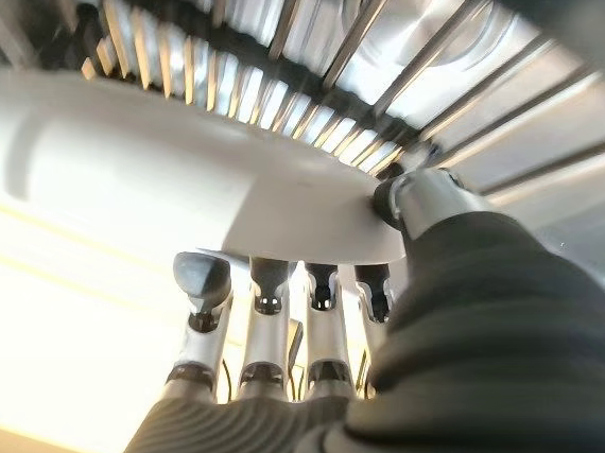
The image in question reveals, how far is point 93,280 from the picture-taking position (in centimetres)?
43.6

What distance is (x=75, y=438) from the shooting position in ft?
1.272

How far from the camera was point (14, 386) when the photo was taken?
0.378 metres

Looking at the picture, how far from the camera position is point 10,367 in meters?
0.382

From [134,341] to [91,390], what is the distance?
73mm

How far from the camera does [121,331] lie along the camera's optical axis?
43.5 centimetres

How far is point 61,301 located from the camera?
0.417 m

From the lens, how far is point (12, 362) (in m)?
0.384

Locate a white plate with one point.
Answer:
[170, 184]

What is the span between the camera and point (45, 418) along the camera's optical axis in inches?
15.04

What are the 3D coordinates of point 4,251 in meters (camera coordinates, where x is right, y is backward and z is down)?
(-0.383, -0.406, 0.033)

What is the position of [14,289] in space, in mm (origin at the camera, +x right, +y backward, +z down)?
(-367, -402, 80)
